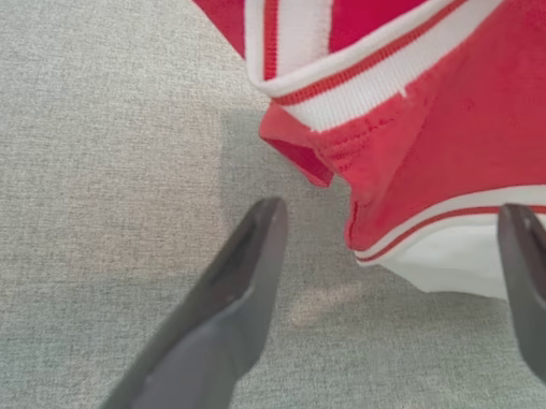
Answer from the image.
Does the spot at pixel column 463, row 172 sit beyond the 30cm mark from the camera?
No.

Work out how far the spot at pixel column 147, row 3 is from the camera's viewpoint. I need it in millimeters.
Maybe 381mm.

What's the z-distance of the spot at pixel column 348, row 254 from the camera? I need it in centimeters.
26.0cm.

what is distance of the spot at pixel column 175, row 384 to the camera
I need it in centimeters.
I'd say 7.1cm.

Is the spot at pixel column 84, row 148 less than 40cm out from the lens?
Yes.

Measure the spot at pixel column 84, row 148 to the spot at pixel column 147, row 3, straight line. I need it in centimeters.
It comes to 15.2cm.

